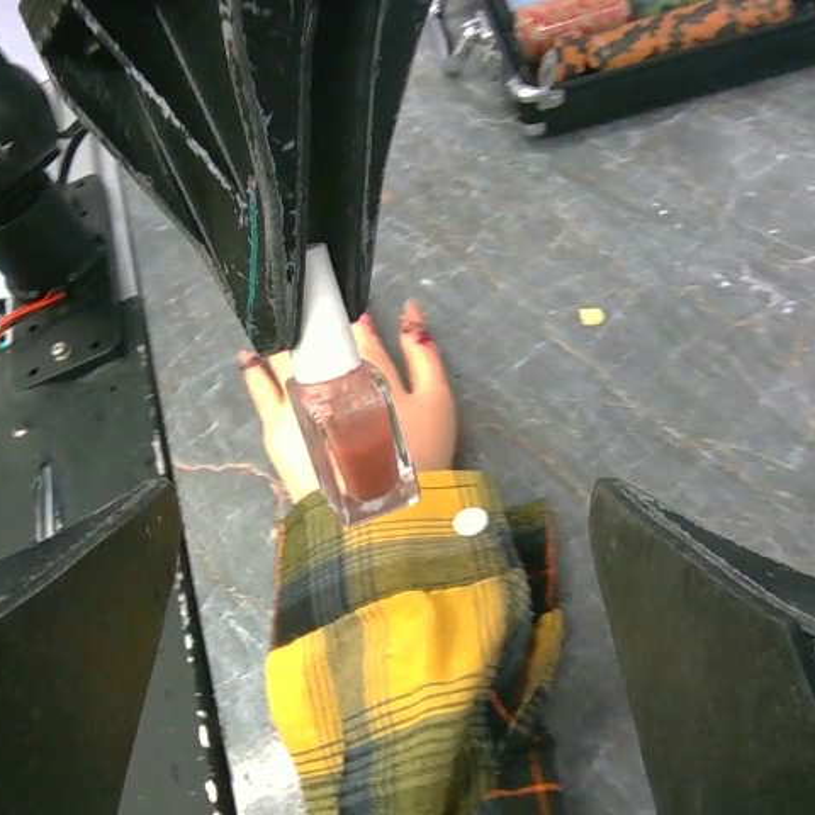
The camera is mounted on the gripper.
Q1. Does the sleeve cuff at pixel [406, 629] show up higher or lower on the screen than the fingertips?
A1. The sleeve cuff at pixel [406, 629] is lower in the image.

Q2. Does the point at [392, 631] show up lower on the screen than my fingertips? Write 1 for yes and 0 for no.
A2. 1.

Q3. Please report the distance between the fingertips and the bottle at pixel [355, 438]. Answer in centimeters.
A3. The distance separating the bottle at pixel [355, 438] from the fingertips is 2.2 cm.

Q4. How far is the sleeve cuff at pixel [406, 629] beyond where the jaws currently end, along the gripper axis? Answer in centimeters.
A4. The forward offset of the sleeve cuff at pixel [406, 629] from the gripper's fingertips along the gripper's axis is 1.5 cm.

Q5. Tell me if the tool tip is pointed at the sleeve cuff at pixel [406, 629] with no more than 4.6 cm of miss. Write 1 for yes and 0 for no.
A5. 0

